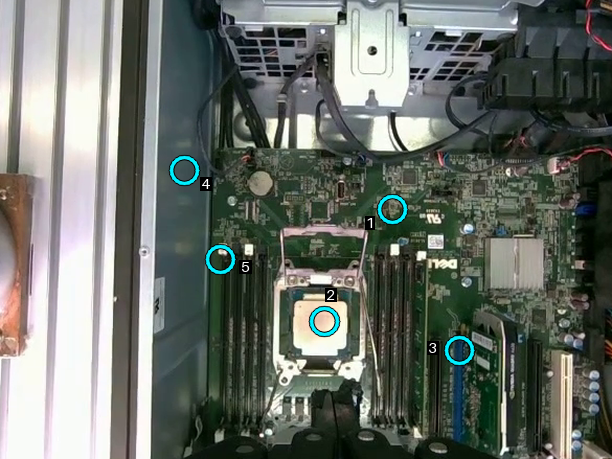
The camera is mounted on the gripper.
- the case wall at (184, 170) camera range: 27.3 centimetres
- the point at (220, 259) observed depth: 33.9 centimetres
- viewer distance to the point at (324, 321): 33.2 centimetres
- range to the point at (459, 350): 33.0 centimetres
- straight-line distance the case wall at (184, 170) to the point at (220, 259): 9.2 centimetres
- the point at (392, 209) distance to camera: 34.5 centimetres
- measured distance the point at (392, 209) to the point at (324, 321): 10.8 centimetres
